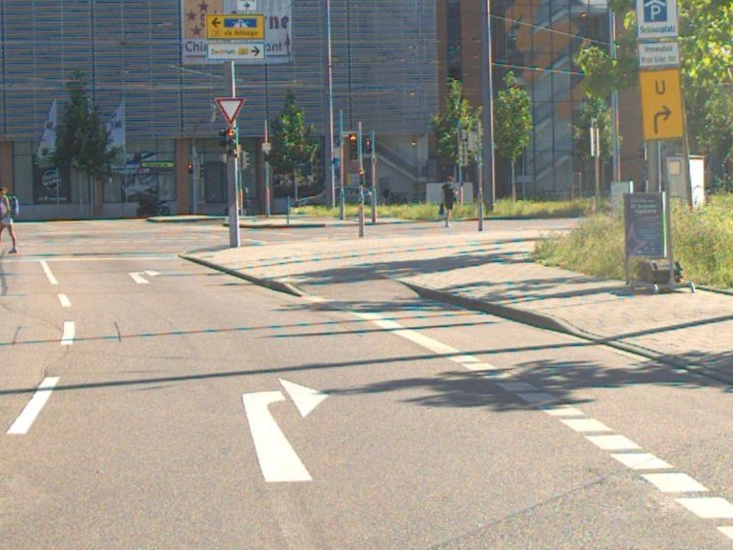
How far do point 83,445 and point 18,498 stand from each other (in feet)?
5.51

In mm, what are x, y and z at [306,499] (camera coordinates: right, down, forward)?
(-296, 1060, 7752)

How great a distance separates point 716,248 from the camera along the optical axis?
76.0ft

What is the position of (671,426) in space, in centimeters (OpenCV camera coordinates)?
(198, 93, 1000)

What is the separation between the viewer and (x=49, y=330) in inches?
710

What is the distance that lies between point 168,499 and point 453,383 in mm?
4950

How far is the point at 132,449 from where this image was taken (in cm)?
935

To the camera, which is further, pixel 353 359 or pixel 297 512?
pixel 353 359

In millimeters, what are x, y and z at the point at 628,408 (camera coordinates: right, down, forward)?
(1846, 895, 10835)

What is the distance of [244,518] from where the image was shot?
7.33 m

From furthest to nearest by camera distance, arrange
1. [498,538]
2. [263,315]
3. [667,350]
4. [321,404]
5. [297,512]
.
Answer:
[263,315] > [667,350] > [321,404] > [297,512] > [498,538]

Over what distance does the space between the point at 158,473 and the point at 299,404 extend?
2697mm

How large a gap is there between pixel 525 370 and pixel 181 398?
319 cm

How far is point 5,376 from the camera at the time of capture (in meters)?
13.1

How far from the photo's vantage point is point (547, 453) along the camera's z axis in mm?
8924

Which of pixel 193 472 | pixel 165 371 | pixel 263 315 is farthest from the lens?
pixel 263 315

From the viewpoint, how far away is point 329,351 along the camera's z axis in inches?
598

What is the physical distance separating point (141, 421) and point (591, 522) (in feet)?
13.9

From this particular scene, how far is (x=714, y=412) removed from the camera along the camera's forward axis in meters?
10.6

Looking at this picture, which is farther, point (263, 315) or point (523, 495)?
point (263, 315)

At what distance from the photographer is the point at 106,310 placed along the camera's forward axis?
21.0 m

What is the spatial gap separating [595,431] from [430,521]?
2.88 metres

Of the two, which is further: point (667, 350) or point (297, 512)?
point (667, 350)
